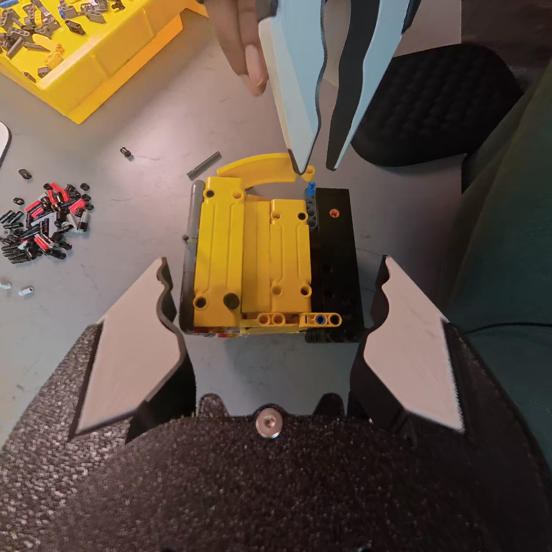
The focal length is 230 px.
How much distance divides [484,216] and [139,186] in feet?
1.045

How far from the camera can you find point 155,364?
0.069 metres

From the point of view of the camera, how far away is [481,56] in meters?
0.249

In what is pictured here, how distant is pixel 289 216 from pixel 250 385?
0.144 metres

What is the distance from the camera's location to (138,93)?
0.925 feet

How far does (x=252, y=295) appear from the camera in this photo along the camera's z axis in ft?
0.430

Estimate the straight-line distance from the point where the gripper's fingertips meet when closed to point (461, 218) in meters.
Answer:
0.186

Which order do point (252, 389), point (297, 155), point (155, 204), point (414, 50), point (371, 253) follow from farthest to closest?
point (414, 50)
point (155, 204)
point (371, 253)
point (252, 389)
point (297, 155)

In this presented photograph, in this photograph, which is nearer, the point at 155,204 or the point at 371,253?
the point at 371,253

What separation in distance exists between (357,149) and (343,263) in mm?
166

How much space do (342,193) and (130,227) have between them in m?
0.211

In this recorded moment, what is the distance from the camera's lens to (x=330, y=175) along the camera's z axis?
244 millimetres

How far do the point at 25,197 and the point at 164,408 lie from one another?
33.0cm

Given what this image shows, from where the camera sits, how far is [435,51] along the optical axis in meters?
0.254

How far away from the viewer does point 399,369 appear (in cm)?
6.8

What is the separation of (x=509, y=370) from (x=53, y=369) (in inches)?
13.76

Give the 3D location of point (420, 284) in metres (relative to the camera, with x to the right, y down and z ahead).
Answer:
(0.132, 0.008, 0.212)

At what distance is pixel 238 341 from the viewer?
0.207 meters

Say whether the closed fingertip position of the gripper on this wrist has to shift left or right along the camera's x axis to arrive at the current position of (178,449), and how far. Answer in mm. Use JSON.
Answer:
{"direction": "left", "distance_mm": 20}

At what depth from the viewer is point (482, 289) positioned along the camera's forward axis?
0.520 ft

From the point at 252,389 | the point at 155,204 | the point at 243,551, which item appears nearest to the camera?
the point at 243,551

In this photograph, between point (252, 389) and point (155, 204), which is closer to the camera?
point (252, 389)

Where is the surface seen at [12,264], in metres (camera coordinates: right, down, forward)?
(-0.265, -0.011, 0.233)

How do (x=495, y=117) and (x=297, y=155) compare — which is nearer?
(x=297, y=155)

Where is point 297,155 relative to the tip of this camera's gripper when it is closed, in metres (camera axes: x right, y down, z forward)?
(0.012, -0.052, -0.025)

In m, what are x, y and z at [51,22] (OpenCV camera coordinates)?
(-0.288, -0.325, 0.297)

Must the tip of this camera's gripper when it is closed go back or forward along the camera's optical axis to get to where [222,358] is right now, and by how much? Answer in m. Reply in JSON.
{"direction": "forward", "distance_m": 0.051}
